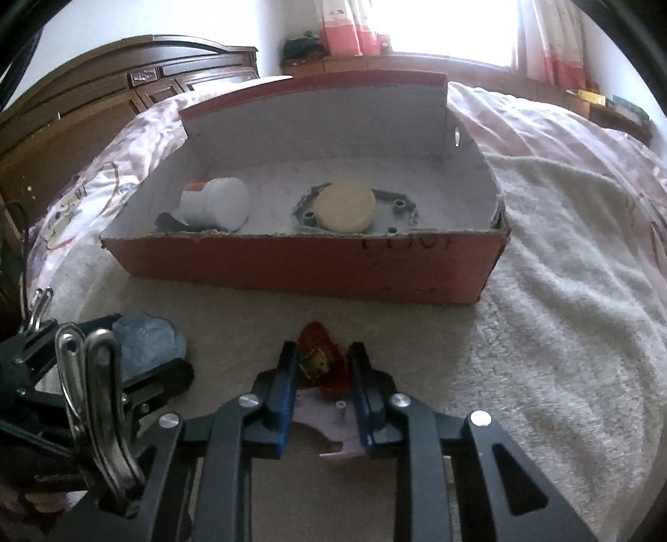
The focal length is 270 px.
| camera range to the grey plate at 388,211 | 14.2 centimeters |
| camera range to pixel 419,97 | 18.1 centimeters |
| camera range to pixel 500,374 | 10.4 centimeters |
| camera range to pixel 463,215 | 17.1 centimeters |
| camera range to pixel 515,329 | 11.6 centimeters |
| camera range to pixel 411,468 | 4.9 centimeters |
